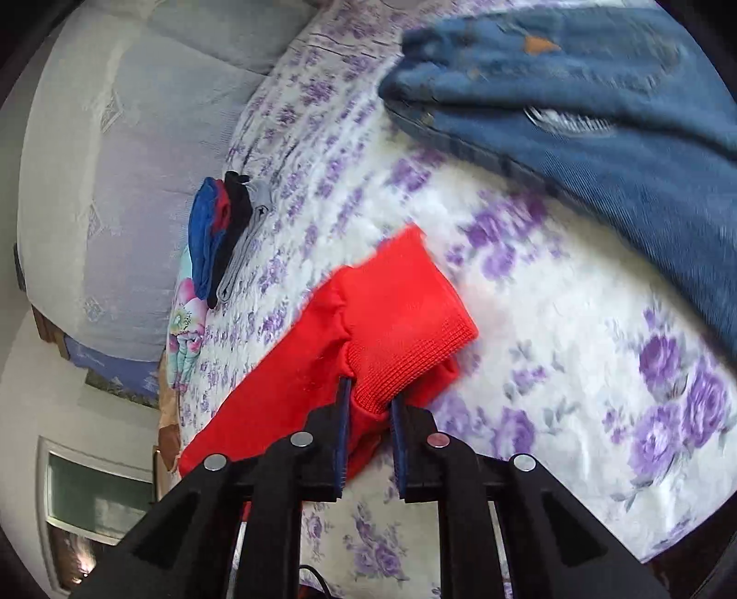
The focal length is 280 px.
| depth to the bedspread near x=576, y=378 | 2.8in. |
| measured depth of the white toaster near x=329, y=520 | Not in the image. |
